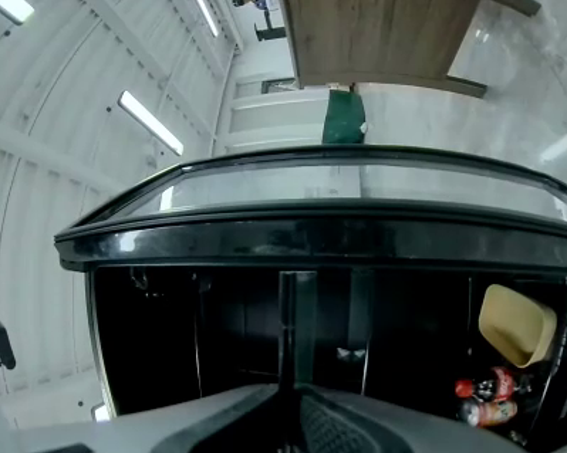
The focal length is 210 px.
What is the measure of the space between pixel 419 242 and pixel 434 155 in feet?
1.24

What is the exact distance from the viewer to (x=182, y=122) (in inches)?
133.06

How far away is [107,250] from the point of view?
208 millimetres

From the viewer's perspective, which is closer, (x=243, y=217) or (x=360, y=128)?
(x=243, y=217)

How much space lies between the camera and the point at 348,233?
0.15m

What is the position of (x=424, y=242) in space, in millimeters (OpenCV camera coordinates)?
(103, 7, 142)

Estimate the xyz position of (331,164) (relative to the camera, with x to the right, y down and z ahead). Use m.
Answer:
(0.097, -0.129, 0.440)

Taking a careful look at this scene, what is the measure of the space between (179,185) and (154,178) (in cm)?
5.9

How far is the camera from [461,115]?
80.9 cm

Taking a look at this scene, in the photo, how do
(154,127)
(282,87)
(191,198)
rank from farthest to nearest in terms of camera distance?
(282,87)
(154,127)
(191,198)

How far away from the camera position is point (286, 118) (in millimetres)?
4084

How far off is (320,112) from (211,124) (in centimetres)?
207.2

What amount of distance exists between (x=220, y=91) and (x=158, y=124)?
2555mm

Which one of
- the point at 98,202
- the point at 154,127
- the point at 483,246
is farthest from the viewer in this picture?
the point at 154,127

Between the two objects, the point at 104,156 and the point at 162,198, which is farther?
the point at 104,156

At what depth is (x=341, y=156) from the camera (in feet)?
1.47

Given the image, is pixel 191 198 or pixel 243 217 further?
pixel 191 198

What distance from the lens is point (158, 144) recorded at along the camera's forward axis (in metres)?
2.69

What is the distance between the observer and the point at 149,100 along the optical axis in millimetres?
2604

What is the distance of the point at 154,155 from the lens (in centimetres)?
261.3

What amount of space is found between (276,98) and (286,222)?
4892mm

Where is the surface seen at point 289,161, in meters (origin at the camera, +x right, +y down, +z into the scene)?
(0.012, -0.141, 0.470)

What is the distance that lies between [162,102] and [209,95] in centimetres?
145.0
